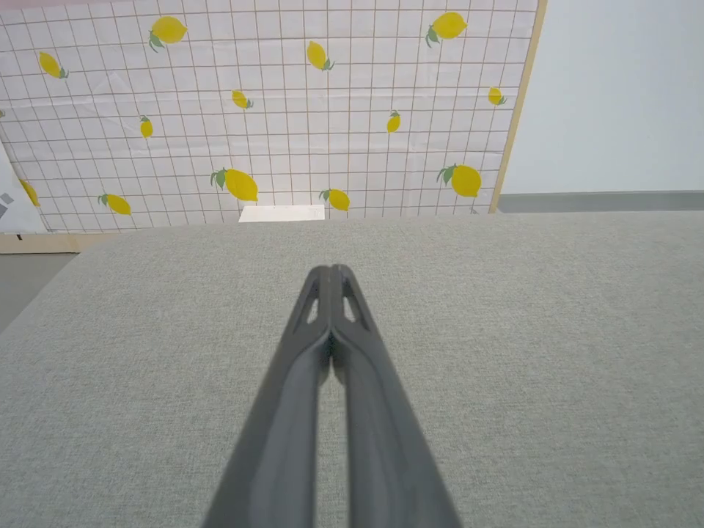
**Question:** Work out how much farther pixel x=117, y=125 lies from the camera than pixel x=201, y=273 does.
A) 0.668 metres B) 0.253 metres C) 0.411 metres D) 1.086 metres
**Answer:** C)

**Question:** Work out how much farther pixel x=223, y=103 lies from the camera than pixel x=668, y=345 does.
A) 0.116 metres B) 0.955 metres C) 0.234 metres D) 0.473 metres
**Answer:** D)

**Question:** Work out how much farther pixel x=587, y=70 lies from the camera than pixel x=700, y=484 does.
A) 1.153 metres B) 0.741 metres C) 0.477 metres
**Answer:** B)

